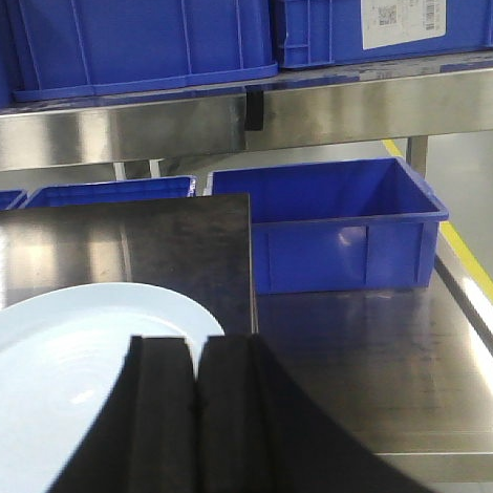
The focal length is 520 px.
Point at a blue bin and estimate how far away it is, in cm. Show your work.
Location: (82, 46)
Opposite edges: (18, 48), (269, 27)
Size in pixels = sqrt((269 - 18)^2 + (48 - 27)^2) = 252 px
Real size ≈ 30.0 cm
Depth = focal length * real size / size in pixels = 520 * 30.0 / 252 = 61.9 cm
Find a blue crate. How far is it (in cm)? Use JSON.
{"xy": [341, 224], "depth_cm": 103.5}
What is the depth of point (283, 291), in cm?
112.6
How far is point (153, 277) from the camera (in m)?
0.42
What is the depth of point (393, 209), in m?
1.21
